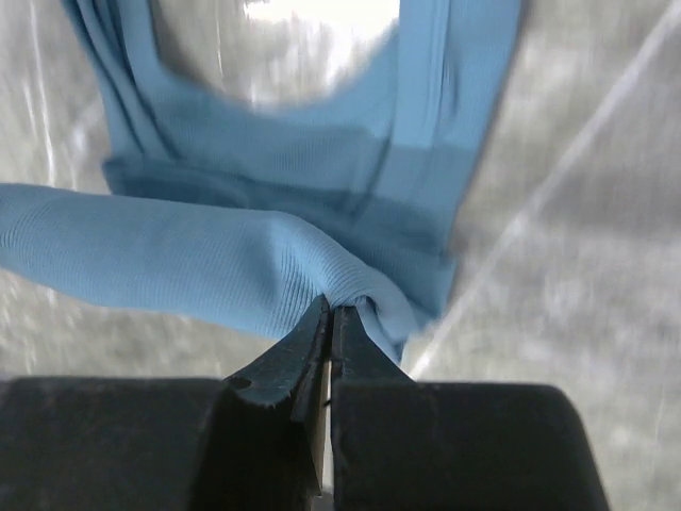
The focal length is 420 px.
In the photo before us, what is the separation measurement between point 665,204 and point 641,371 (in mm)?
87

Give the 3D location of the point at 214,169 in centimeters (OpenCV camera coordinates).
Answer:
(-7.6, -4.7, 23.6)

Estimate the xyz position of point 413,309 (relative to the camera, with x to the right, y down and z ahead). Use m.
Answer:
(0.033, 0.029, 0.215)

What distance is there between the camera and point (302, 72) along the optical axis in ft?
0.65

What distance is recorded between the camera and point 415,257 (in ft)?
0.68

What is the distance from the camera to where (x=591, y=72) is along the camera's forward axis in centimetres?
16.2

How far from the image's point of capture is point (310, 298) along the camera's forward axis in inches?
5.90

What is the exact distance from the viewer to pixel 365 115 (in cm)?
19.5

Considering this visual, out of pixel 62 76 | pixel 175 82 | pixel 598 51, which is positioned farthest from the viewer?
pixel 62 76

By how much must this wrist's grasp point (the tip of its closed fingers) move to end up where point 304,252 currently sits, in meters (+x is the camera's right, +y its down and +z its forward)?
(-0.010, -0.019, 0.001)

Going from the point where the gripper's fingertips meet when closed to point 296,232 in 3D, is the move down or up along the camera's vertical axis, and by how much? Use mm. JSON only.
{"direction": "up", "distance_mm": 26}

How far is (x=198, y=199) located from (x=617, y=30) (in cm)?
21.1

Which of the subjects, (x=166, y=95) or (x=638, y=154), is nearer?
(x=638, y=154)

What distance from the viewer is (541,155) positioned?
0.591 ft

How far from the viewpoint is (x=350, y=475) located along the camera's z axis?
0.096ft

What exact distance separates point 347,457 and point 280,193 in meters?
0.20

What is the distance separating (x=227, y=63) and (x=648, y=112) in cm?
18.9

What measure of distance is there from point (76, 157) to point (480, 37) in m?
0.26

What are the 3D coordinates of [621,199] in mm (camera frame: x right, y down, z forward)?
(116, -23, 177)

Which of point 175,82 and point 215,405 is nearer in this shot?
point 215,405

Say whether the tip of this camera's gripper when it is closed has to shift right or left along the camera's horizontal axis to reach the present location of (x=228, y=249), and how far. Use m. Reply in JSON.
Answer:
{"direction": "left", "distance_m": 0.040}

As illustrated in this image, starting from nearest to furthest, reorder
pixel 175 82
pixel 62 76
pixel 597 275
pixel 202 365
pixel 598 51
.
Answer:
pixel 598 51
pixel 597 275
pixel 175 82
pixel 62 76
pixel 202 365

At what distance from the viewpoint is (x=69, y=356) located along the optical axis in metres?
0.38

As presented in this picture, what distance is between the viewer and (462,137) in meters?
0.18

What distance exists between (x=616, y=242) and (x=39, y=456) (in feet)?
0.69

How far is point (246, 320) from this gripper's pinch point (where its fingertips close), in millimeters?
37

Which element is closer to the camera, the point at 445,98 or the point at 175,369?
the point at 445,98
